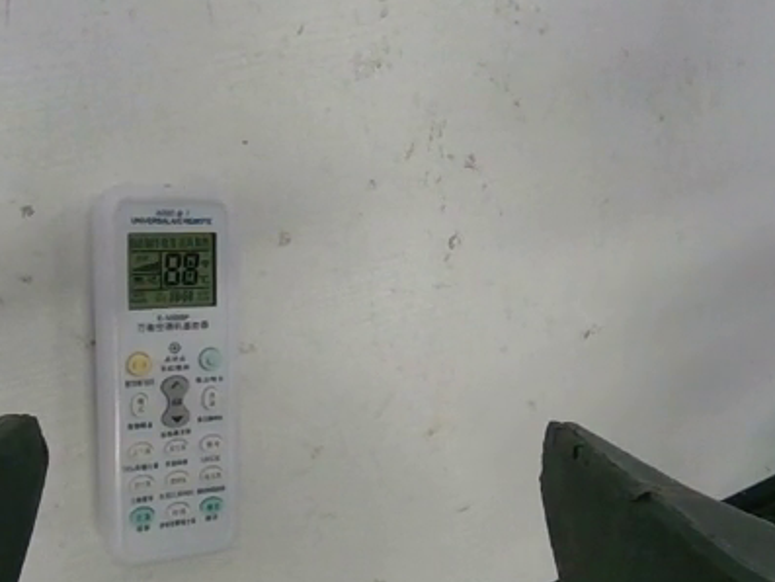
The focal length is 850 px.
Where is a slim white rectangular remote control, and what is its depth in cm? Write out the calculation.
Pixel: (166, 249)
Endpoints: (164, 186), (164, 557)
Size in the image = 557 - 186 = 371 px
True size: about 12.9 cm
Depth = focal length * true size / size in the image = 850 * 12.9 / 371 = 29.6 cm
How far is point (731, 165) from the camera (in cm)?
42.5
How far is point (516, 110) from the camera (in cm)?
36.2
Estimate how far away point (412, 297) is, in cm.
35.4
